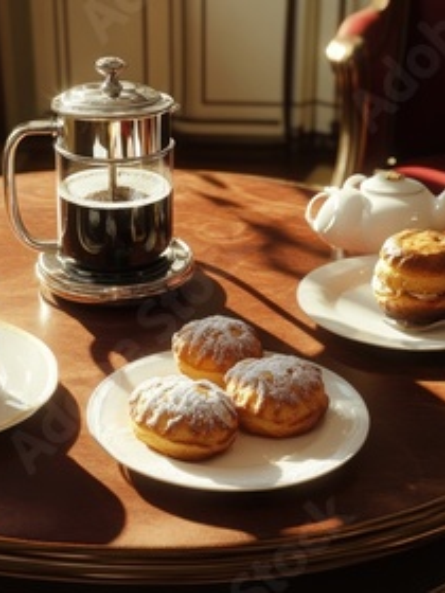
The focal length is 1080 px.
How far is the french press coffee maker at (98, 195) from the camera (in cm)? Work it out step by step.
Edge pixels: (101, 56), (101, 304)
Physical size ≈ 19.4 cm
Apparent size = 304 − 56 = 248 px
Depth = focal length × physical size ÷ apparent size = 1080 × 19.4 ÷ 248 = 84.5 cm
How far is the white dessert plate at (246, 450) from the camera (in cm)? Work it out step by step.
Edge pixels: (86, 411), (366, 440)
Physical size ≈ 16.6 cm
Apparent size = √((366 − 86)² + (440 − 411)²) = 281 px
Depth = focal length × physical size ÷ apparent size = 1080 × 16.6 ÷ 281 = 63.8 cm
